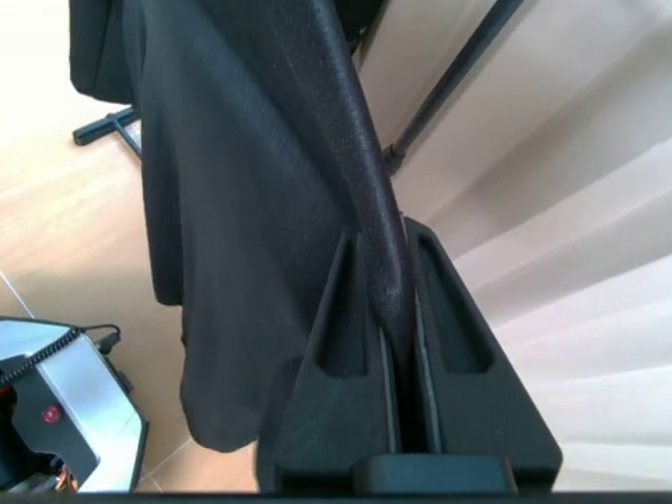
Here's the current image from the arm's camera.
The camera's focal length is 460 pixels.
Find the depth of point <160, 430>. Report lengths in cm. 111.5
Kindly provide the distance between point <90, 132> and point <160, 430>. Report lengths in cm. 83.7
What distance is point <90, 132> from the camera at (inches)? 51.0
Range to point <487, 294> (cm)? 100.4
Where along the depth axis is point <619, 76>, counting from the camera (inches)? 22.3
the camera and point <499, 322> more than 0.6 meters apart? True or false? true
